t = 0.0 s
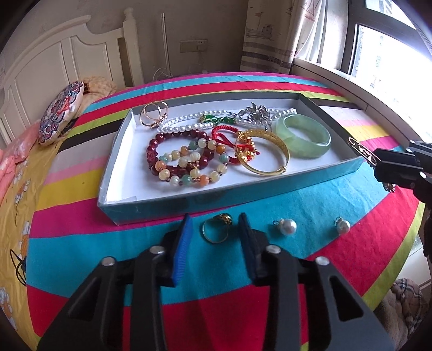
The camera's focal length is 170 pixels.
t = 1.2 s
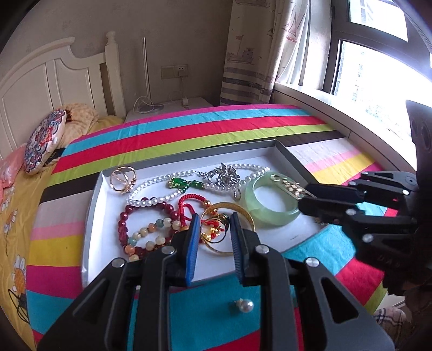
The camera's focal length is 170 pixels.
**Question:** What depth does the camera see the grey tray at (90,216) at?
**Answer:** 14.7 cm

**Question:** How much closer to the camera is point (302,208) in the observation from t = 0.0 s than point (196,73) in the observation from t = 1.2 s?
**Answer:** 77.8 cm

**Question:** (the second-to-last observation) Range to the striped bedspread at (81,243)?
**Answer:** 10.8 cm

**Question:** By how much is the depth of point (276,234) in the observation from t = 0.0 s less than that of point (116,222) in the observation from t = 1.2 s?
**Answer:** 5.4 cm

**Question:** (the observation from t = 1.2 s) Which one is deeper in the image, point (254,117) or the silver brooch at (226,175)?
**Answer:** Point (254,117)

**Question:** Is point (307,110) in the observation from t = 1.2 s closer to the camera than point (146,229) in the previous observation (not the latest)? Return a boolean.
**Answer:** False

